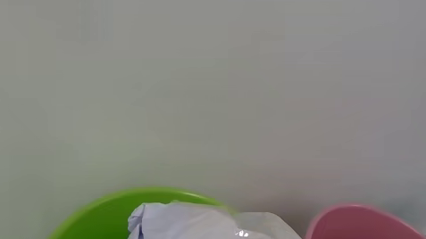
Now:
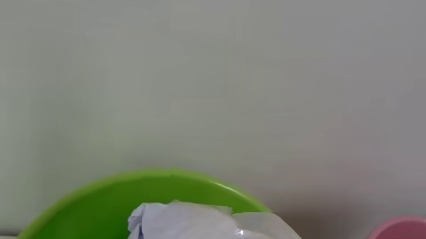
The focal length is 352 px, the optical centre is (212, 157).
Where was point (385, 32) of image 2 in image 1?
[296, 65]
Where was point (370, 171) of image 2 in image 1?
[314, 174]
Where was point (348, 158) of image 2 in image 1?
[294, 165]
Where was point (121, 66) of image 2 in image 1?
[102, 114]
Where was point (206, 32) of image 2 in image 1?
[165, 81]
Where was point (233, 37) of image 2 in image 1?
[185, 82]
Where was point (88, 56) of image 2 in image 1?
[76, 109]
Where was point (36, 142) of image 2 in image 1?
[35, 185]
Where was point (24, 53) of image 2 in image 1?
[25, 113]
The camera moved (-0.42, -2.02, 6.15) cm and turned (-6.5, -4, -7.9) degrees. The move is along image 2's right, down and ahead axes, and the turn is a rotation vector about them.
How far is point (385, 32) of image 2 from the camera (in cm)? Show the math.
Same point in image 1: (296, 65)
Lens distortion: small
Corrected for the turn = (296, 65) rotated by (6.5, 4, 7.9) degrees = (341, 34)
Parallax in x = 341 - 385 = -44 px
Pixels from centre = 341 - 212 = 129 px
Depth = (focal length · move right - pixels from centre · move ahead) / parallax = (352 · (-0.42) - 129 · 6.15) / (-44) = (-147.84 - 793.35) / (-44) = -941.19 / (-44) = 21.4 cm
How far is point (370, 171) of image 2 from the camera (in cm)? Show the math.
Same point in image 1: (314, 174)
Lens distortion: small
Corrected for the turn = (314, 174) rotated by (6.5, 4, 7.9) degrees = (340, 150)
Parallax in x = 340 - 370 = -30 px
Pixels from centre = 340 - 212 = 128 px
Depth = (focal length · move right - pixels from centre · move ahead) / parallax = (352 · (-0.42) - 128 · 6.15) / (-30) = (-147.84 - 787.2) / (-30) = -935.04 / (-30) = 31.2 cm
